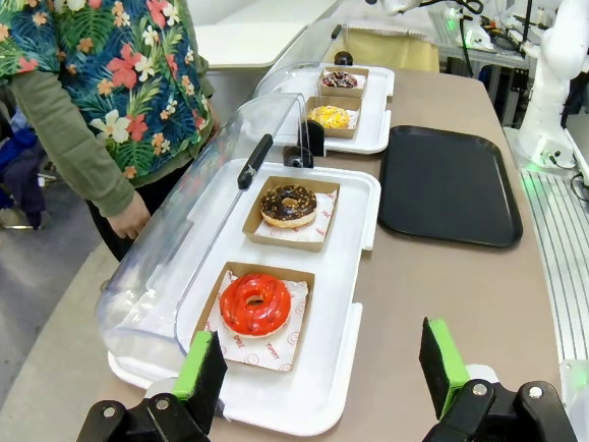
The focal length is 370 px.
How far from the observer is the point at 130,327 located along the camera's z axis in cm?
30.9

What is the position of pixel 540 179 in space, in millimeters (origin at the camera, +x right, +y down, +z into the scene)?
(683, -115, 862)

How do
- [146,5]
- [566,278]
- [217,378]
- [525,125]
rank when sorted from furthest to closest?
[525,125], [566,278], [146,5], [217,378]

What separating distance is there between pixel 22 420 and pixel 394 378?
157.8cm

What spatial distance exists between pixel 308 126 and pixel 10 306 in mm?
1877

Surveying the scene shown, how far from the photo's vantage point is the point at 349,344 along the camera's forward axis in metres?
0.420

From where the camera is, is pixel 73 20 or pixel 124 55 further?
pixel 124 55

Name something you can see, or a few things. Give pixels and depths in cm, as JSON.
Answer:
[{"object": "black tray", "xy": [448, 183], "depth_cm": 66.4}, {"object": "chocolate donut", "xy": [290, 205], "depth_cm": 60.3}]

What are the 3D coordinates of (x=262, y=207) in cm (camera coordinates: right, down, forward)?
(-5.1, -2.2, 59.5)

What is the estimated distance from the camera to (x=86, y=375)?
127.1cm

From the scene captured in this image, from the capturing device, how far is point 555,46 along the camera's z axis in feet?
2.137

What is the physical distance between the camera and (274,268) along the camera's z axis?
503 millimetres

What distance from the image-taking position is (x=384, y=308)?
48.5cm

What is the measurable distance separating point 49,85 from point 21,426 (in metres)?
1.432

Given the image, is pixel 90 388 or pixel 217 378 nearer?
pixel 217 378

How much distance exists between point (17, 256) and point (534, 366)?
2.451 meters

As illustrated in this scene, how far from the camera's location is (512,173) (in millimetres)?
673

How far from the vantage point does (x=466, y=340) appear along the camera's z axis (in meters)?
0.436
